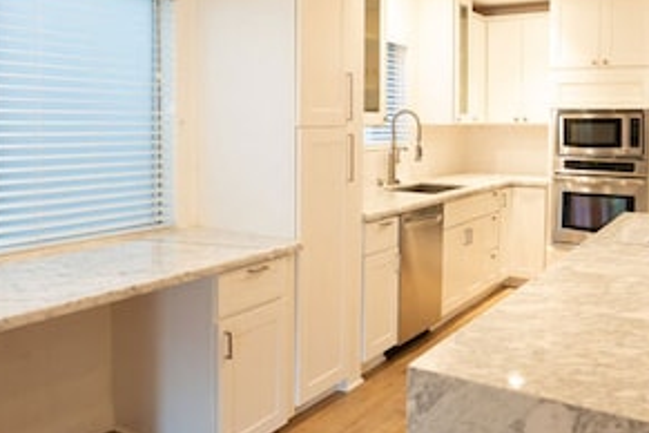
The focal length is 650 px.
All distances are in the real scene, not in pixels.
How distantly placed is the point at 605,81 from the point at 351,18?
2647mm

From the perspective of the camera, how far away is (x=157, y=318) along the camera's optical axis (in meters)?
2.77

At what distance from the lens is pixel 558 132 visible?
515 cm

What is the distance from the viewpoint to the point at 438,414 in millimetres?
1207

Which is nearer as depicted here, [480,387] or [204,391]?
[480,387]

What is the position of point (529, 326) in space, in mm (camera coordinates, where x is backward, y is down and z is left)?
(-1494, 232, -447)

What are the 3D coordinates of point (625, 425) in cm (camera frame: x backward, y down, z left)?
(-105, 31, -45)

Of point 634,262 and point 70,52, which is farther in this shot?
point 70,52

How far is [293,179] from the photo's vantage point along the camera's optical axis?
2.96 m

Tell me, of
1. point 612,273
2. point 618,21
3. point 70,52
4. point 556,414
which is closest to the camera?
point 556,414

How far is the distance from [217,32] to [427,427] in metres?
2.34

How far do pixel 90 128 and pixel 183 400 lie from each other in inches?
47.7

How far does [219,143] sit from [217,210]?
13.1 inches

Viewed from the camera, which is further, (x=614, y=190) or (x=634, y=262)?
(x=614, y=190)

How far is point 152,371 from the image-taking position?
2.82 meters

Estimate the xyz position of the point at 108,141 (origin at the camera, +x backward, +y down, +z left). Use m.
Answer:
(-2.84, -0.34, 0.98)

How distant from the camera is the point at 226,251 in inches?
106

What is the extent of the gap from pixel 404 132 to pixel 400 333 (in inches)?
71.0

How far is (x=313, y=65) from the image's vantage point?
9.73 feet

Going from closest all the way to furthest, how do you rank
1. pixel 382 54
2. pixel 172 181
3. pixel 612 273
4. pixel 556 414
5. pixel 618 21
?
1. pixel 556 414
2. pixel 612 273
3. pixel 172 181
4. pixel 382 54
5. pixel 618 21

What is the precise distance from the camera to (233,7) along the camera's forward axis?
2990mm

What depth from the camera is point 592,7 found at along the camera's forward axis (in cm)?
494

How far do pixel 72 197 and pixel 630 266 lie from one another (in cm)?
214
